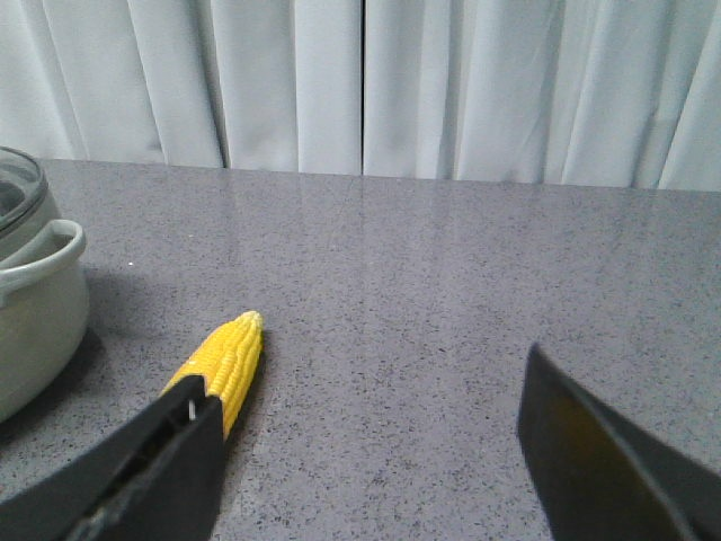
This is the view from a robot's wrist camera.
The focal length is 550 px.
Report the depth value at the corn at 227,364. 37.7cm
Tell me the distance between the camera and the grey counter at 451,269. 56.3cm
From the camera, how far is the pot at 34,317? 36.4cm
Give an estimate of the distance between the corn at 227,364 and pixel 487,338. 21.8cm
